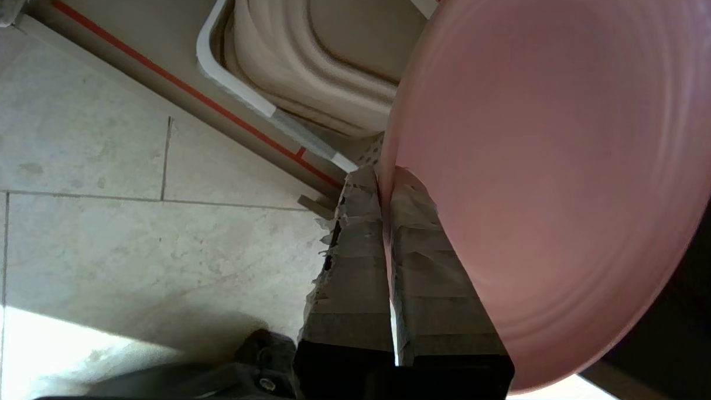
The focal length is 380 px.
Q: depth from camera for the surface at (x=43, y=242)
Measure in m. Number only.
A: 0.509
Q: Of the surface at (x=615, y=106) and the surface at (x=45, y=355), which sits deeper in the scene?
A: surface at (x=45, y=355)
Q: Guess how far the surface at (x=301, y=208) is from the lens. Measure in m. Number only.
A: 0.695
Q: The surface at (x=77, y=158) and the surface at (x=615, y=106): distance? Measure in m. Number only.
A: 0.604
